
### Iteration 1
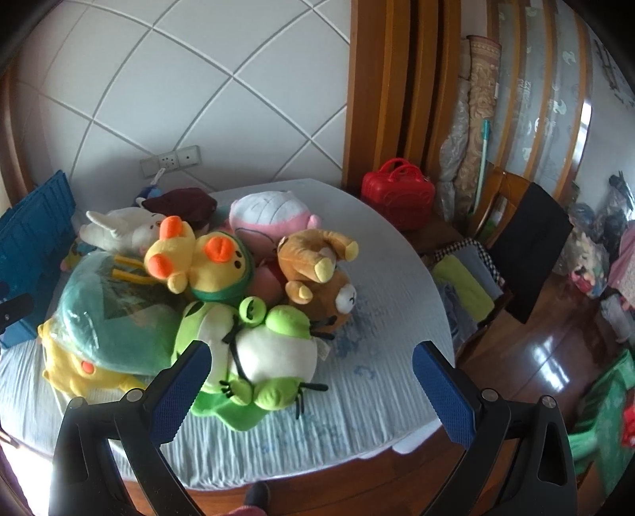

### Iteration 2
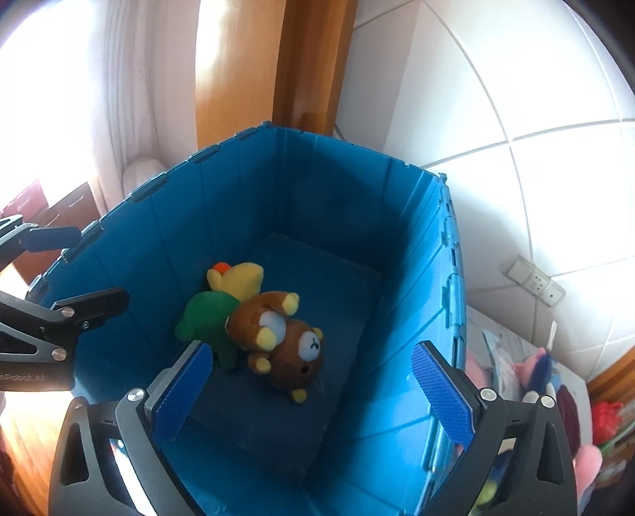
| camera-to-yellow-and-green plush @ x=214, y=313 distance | 38cm. |
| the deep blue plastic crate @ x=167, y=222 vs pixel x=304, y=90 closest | The deep blue plastic crate @ x=167, y=222. |
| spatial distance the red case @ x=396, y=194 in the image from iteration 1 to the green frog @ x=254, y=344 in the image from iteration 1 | 77cm. |
